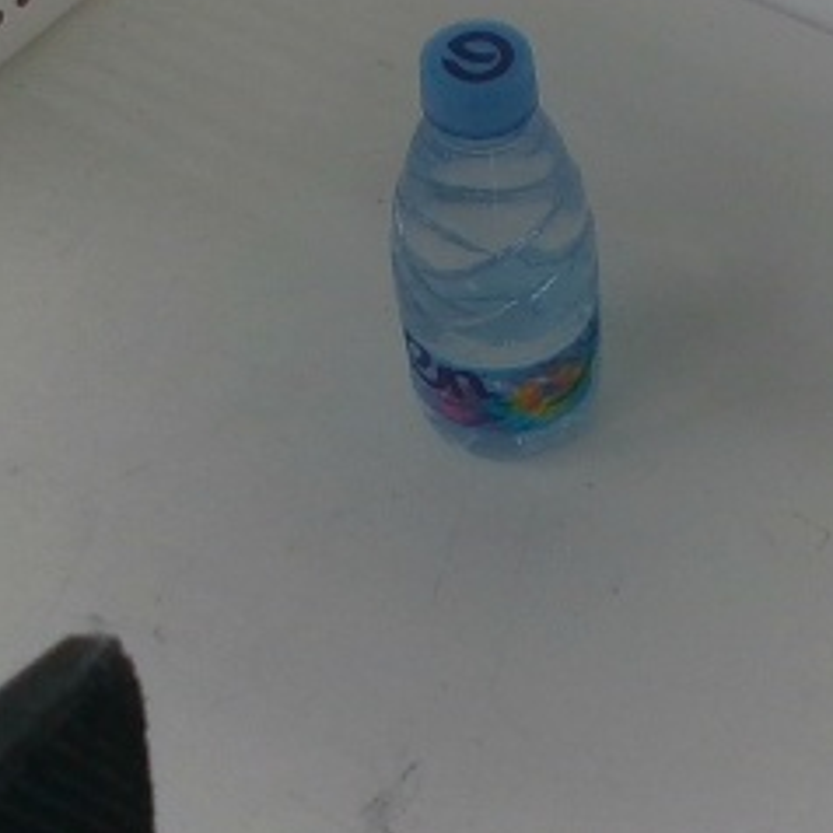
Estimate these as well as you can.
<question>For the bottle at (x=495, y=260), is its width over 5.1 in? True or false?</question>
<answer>False.</answer>
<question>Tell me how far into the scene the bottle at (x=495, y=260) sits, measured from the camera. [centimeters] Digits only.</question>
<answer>45.5</answer>
